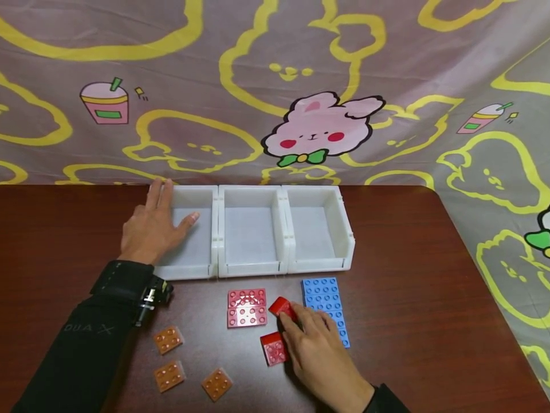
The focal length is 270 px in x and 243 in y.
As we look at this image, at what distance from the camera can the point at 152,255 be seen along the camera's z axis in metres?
0.389

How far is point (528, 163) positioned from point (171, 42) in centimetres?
58.4

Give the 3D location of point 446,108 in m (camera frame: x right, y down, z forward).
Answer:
(0.271, -0.171, 0.428)

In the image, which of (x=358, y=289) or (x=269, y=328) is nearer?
(x=269, y=328)

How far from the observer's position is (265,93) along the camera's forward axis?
1.223 ft

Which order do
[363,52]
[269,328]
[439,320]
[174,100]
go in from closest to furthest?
[363,52] < [174,100] < [269,328] < [439,320]

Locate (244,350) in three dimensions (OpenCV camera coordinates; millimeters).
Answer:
(-49, 254, 437)

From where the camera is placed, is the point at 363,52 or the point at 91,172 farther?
the point at 91,172

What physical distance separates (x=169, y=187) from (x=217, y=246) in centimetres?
15.3

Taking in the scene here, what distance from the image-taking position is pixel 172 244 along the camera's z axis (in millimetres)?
428

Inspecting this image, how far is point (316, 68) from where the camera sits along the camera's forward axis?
0.350 m

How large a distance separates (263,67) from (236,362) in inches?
18.45

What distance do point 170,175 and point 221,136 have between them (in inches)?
7.00

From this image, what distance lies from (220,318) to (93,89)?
0.409 m

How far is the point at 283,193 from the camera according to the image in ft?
1.739

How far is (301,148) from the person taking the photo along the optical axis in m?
0.506

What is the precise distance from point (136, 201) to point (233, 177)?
23.0cm

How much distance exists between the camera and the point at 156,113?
0.401 m

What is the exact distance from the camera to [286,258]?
0.477 meters

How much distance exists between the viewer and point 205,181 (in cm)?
59.9

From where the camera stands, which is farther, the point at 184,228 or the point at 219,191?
the point at 219,191

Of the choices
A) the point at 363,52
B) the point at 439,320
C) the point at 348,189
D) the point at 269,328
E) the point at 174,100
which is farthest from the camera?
the point at 348,189

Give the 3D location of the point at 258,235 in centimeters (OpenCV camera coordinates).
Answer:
(-3.4, 6.6, 55.7)
